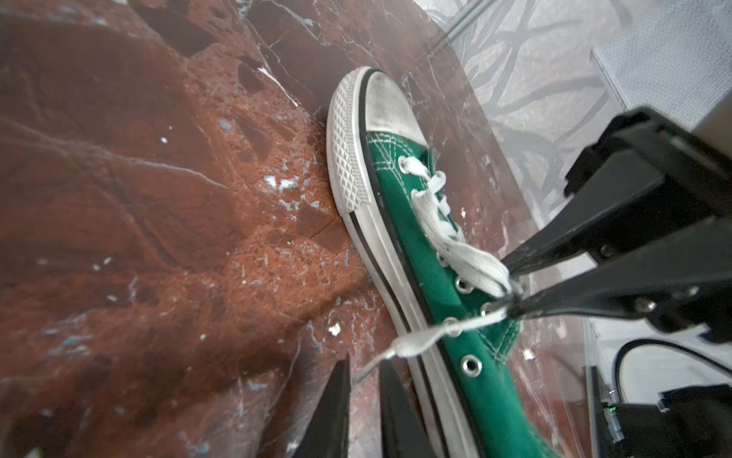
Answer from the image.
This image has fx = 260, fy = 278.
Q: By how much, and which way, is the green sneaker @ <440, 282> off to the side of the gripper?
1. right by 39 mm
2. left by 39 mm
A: 1. right by 39 mm
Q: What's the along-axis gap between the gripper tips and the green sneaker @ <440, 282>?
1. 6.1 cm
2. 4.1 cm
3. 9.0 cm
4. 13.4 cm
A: 2. 4.1 cm
